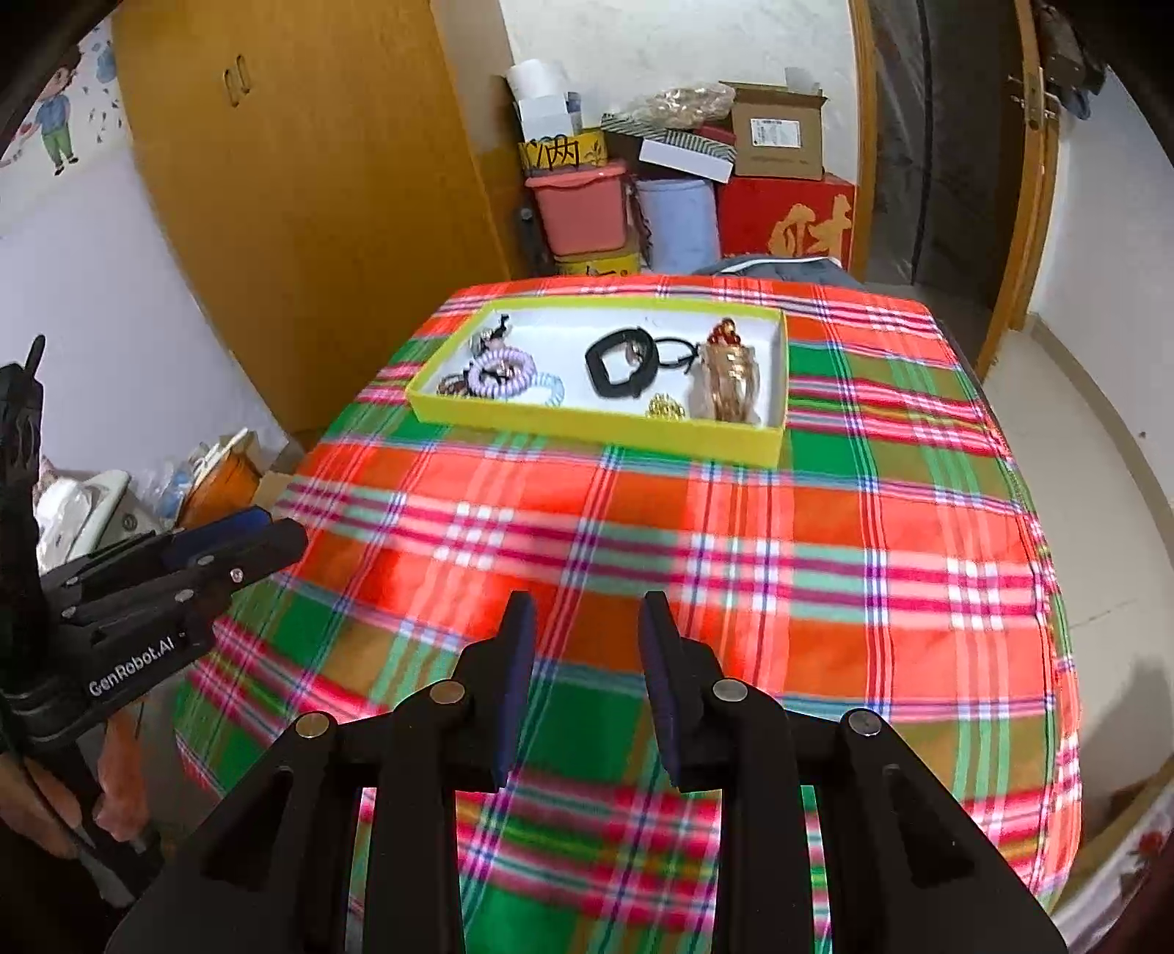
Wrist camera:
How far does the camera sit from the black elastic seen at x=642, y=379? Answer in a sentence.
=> Its depth is about 0.313 m.
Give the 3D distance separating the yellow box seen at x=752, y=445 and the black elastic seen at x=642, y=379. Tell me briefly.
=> About 0.098 m apart.
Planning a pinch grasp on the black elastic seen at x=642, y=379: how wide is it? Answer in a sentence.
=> My estimate is 0.054 m.
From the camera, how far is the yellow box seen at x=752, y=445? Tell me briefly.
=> 0.255 m.
